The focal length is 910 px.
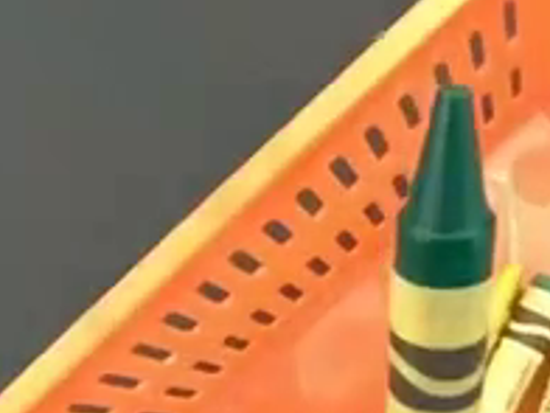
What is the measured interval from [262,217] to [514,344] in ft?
0.19

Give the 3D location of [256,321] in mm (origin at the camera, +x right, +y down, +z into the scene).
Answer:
(-3, 22, 169)

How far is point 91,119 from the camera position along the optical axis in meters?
0.20

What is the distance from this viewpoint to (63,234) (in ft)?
0.65

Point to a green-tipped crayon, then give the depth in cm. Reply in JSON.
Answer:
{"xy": [430, 349], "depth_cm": 7.8}

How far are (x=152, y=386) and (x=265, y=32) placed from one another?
0.08 m

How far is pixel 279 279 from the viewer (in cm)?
16.1

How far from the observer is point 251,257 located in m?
0.15

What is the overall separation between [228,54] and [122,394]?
79 millimetres

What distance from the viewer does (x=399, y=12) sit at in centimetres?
19.0

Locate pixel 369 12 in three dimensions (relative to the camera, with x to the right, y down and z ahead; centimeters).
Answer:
(2.0, -3.9, 19.1)

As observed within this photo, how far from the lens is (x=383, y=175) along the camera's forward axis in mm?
156

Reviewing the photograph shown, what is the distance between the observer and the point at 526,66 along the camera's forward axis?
0.16m

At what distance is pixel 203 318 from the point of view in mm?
151

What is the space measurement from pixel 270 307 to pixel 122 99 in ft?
0.20
